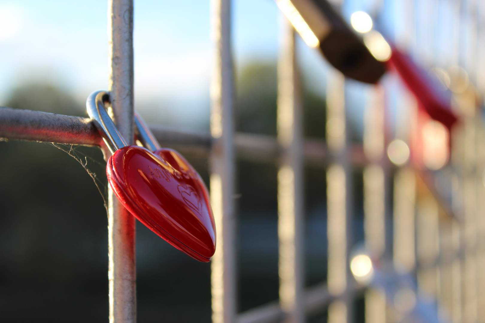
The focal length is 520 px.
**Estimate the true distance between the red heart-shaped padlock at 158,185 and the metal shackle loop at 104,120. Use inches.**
1.1

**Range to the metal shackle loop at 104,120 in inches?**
6.5

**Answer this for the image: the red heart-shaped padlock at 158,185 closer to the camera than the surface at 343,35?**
Yes.

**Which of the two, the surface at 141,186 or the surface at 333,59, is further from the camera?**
surface at 333,59

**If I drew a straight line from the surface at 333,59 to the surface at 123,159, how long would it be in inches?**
5.0

